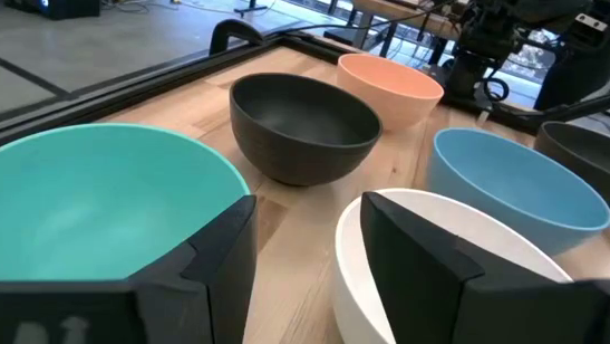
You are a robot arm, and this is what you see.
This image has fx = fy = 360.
> Out of the cyan-blue bowl at 487,171 and the black bowl at 307,127, which is farther from where the gripper's fingertips are?
the cyan-blue bowl
> which object is closer to the fingertips, the white bowl at 364,325 or the cyan bowl at 78,202? just the name please.
the white bowl
